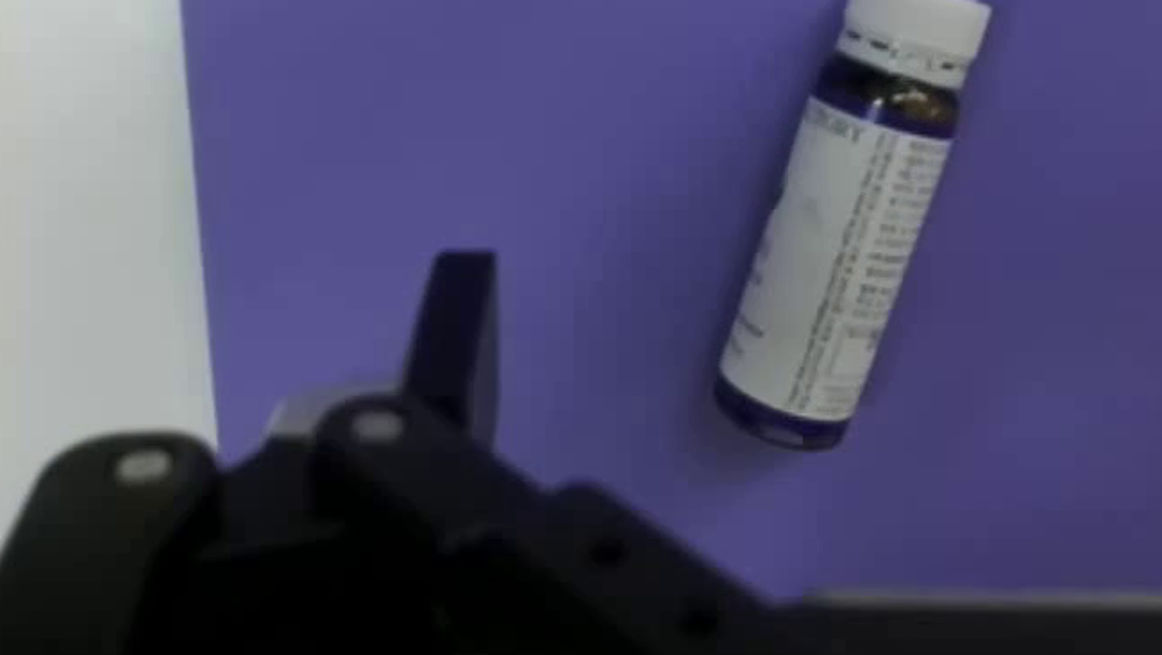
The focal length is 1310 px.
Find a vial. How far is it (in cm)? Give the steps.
Pixel: (884, 101)
Opposite edges: (780, 189), (918, 235)
Size in pixels = sqrt((918 - 780)**2 + (235 - 189)**2) = 145 px
True size ~ 2.3 cm
Distance = focal length * true size / size in pixels = 1310 * 2.3 / 145 = 20.8 cm
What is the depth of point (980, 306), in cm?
23.5
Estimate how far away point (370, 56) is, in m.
0.222
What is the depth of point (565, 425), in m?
0.239
